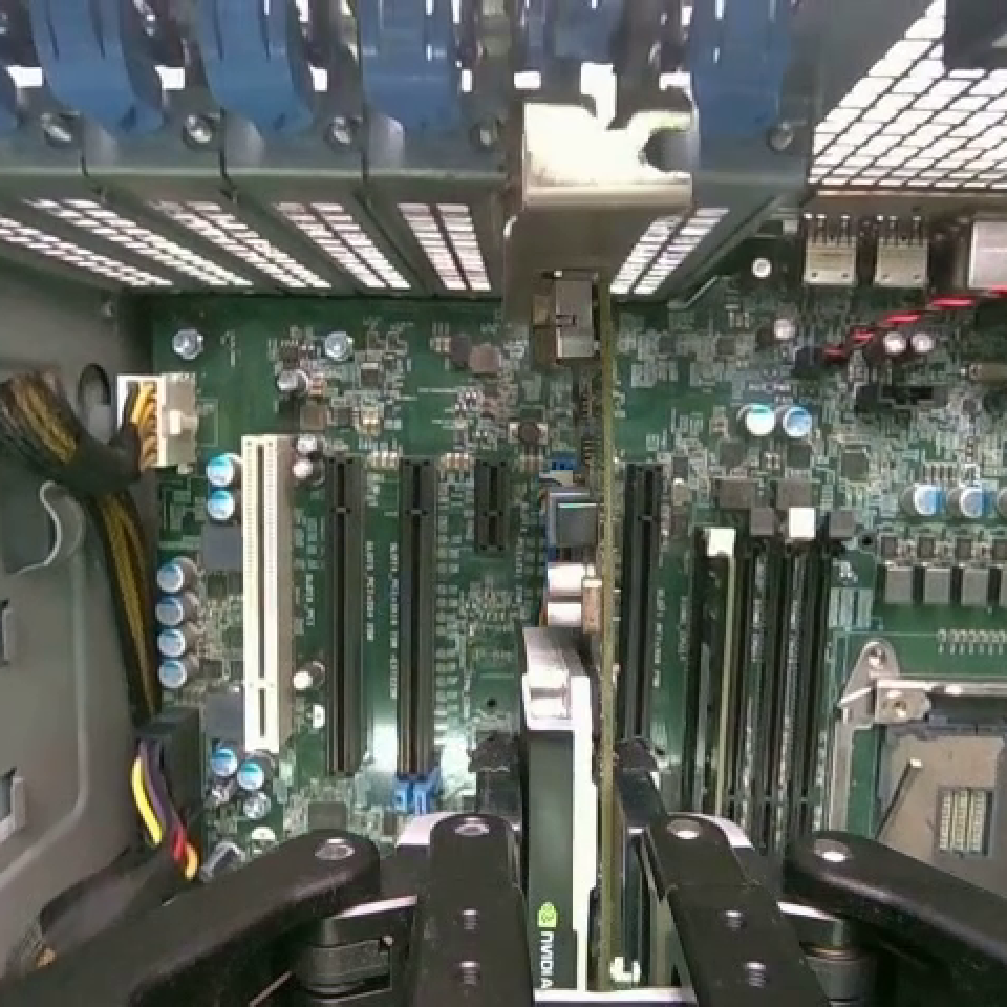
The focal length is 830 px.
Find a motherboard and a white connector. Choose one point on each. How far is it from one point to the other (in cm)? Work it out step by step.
Motherboard: at (880, 550), depth: about 22.9 cm
White connector: at (175, 389), depth: about 21.3 cm
Offset across the image: about 19.4 cm
Depth offset = 22.9 - 21.3 = 1.6 cm
Distance = sqrt(offset across the image^2 + depth offset^2) = sqrt(19.4^2 + 1.6^2) = 19.5 cm
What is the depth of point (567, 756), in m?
0.130
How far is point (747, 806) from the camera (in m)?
0.234
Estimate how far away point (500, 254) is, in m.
0.169
